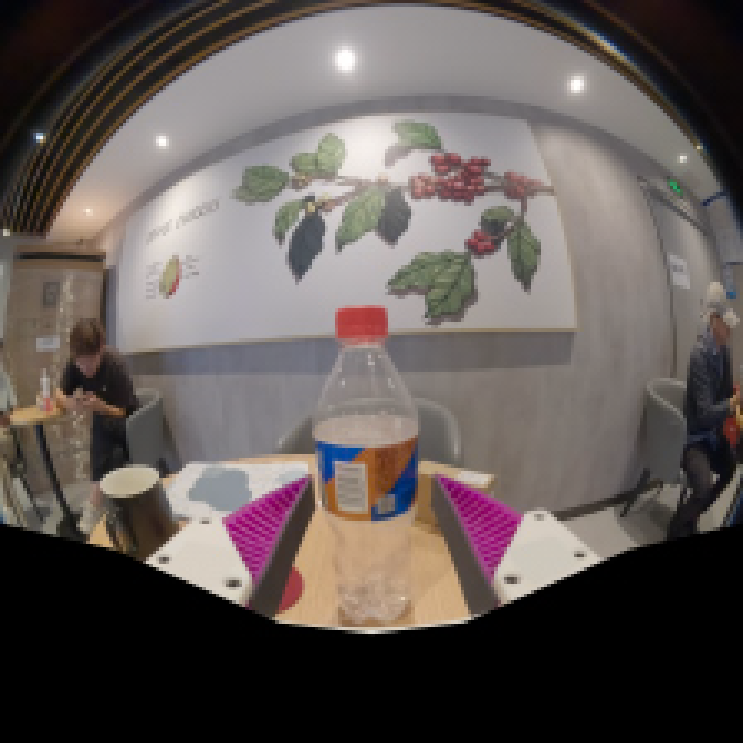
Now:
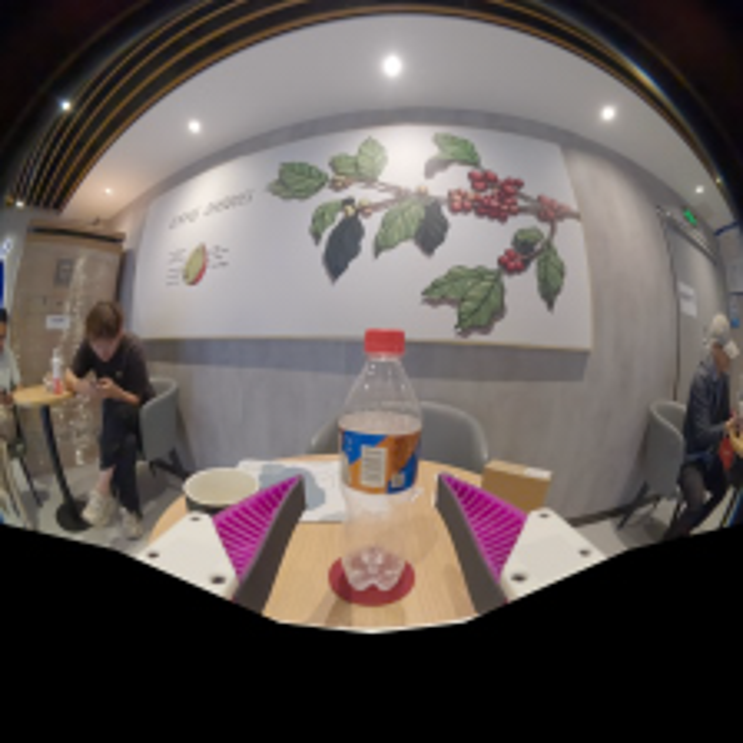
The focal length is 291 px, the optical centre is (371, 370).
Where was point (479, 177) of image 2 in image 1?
[441, 160]
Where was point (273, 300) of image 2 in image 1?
[242, 304]
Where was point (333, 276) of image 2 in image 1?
[297, 276]
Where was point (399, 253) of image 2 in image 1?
[362, 245]
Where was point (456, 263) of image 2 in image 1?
[421, 250]
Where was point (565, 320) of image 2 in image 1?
[544, 299]
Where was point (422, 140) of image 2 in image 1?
[382, 130]
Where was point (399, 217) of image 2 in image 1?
[360, 209]
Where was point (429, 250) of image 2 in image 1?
[392, 239]
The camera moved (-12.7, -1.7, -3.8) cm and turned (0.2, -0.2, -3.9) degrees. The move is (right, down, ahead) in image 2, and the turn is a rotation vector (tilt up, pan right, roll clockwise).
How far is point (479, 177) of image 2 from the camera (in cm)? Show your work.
In image 1: (441, 160)
Lens distortion: too large to triangulate
Depth ~ 112.3 cm
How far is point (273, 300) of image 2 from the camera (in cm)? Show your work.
In image 1: (242, 304)
Lens distortion: too large to triangulate
Depth ~ 138.7 cm
